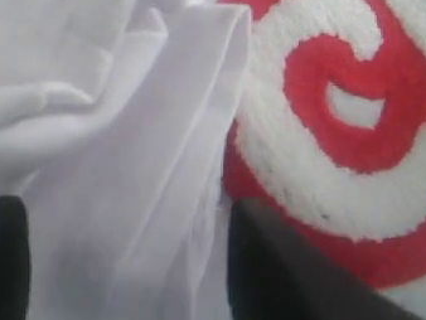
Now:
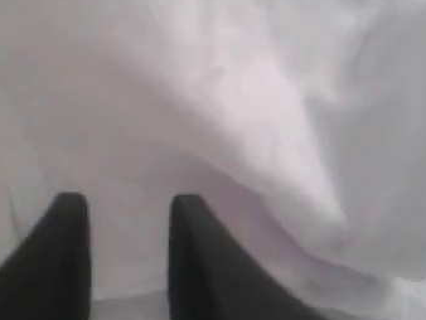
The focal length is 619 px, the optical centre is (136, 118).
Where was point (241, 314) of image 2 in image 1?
on the gripper
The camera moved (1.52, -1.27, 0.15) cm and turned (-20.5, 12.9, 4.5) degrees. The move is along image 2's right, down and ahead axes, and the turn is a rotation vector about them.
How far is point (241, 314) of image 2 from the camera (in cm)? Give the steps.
Match in image 1: it moves with the camera, so can't triangulate
Depth by eye ≈ 7.9 cm
